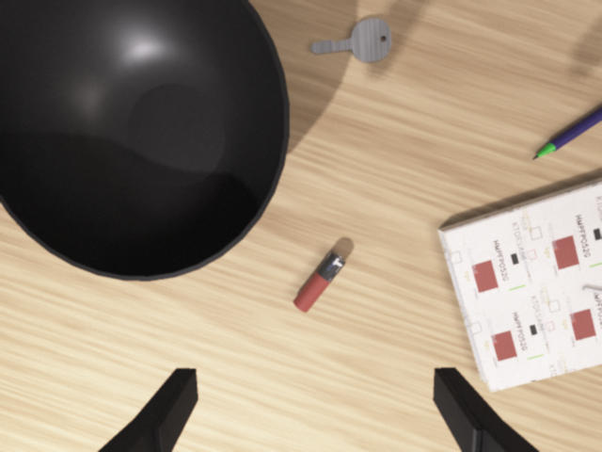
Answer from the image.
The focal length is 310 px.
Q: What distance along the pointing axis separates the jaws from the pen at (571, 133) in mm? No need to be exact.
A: 116 mm
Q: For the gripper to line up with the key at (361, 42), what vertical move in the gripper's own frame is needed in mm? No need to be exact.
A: 169 mm up
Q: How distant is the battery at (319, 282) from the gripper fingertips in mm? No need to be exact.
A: 116 mm
